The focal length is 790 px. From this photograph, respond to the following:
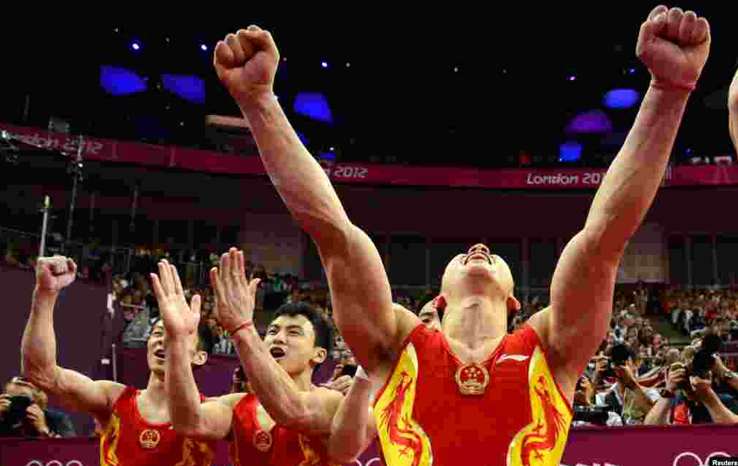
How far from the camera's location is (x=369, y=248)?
2201 millimetres

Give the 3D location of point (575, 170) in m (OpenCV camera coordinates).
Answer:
(6.03, -1.82, 23.15)

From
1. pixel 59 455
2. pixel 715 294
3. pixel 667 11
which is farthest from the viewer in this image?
pixel 715 294

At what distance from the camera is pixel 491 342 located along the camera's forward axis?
2.39 metres

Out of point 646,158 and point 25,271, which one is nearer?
point 646,158

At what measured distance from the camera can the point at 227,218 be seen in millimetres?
24885

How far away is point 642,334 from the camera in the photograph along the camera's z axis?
1304cm

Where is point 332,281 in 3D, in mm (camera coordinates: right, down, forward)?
(-101, 134, 2197)

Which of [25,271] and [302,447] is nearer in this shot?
[302,447]

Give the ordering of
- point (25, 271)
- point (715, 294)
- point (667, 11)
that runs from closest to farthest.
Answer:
point (667, 11) < point (25, 271) < point (715, 294)

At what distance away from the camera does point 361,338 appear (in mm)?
2281

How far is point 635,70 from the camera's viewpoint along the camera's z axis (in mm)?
25298

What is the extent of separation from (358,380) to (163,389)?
2.34 metres

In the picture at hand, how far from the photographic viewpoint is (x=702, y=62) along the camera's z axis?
196 cm

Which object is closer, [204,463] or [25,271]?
[204,463]

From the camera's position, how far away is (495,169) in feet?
77.3

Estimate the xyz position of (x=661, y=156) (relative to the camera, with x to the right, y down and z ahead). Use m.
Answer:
(0.75, -0.20, 2.04)

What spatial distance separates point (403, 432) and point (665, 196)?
74.7 feet

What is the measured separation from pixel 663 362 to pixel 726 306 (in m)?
12.5

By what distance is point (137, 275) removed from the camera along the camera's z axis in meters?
15.6

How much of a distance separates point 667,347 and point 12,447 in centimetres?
935

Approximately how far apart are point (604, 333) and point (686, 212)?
78.8ft

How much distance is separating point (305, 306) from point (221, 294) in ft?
4.63
